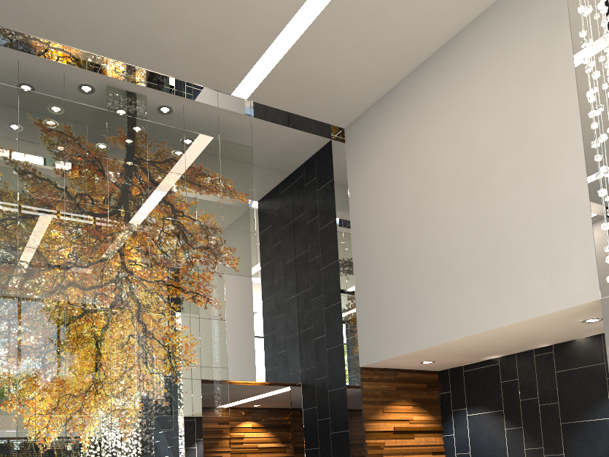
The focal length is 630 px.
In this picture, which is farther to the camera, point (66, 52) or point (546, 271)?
point (66, 52)

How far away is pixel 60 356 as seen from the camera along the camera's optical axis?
245 inches

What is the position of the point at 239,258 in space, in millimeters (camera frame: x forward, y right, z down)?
(7746, -782, 355)

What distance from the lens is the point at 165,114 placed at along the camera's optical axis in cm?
823

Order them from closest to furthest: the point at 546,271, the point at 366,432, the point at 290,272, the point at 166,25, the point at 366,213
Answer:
the point at 546,271 < the point at 166,25 < the point at 366,432 < the point at 366,213 < the point at 290,272

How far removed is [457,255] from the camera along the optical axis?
21.5ft

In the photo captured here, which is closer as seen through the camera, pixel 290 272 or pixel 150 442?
pixel 150 442

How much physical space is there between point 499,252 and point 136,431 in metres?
4.07

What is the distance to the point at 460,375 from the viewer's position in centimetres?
789

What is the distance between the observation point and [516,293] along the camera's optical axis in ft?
19.1

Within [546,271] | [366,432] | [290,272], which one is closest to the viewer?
[546,271]

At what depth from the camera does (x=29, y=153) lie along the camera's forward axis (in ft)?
22.5

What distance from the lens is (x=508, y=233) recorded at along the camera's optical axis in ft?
19.9

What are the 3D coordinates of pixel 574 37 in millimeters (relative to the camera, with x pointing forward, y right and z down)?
(5938, 2271, -1546)

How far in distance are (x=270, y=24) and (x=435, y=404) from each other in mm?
4796

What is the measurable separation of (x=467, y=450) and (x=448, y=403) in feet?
2.27

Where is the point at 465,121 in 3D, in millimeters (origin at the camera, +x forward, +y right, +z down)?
(6865, 1622, -1034)

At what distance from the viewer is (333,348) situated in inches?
320

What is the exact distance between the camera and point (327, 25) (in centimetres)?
700

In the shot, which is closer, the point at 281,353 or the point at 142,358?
the point at 142,358

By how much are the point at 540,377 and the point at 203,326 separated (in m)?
3.85

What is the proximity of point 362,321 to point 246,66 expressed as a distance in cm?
312

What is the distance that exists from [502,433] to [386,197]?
311cm
